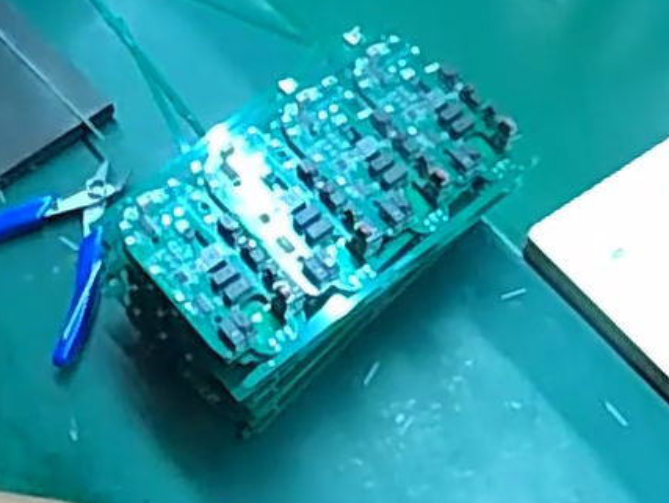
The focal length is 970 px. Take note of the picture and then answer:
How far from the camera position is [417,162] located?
47.6cm

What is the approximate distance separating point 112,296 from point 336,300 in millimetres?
144

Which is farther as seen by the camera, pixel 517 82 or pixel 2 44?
pixel 517 82

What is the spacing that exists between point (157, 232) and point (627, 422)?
252 mm

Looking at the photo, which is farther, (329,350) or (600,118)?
(600,118)

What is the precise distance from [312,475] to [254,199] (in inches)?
5.42

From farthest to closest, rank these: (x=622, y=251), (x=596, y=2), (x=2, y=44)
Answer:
(x=596, y=2) > (x=2, y=44) > (x=622, y=251)

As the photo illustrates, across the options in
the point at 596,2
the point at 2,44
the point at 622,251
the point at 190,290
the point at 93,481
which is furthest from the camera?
the point at 596,2

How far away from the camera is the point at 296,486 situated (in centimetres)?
47.7

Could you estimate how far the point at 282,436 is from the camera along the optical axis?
1.600 feet

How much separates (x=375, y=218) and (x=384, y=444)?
11.5cm

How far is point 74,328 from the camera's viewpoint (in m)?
0.51

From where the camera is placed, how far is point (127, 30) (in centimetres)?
64.2

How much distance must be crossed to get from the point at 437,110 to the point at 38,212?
0.23m

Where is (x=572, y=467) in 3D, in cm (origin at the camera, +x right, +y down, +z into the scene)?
(11.8, 10.7, 48.2)

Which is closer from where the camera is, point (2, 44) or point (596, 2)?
point (2, 44)

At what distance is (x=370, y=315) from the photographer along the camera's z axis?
1.713ft

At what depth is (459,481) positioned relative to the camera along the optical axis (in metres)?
0.48

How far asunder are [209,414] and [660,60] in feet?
2.34

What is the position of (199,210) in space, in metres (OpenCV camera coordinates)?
(-0.062, -0.019, 0.454)

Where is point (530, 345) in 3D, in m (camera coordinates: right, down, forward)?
(0.105, 0.050, 0.517)

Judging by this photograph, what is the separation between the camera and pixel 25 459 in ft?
1.60

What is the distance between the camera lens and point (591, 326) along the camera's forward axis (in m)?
0.52
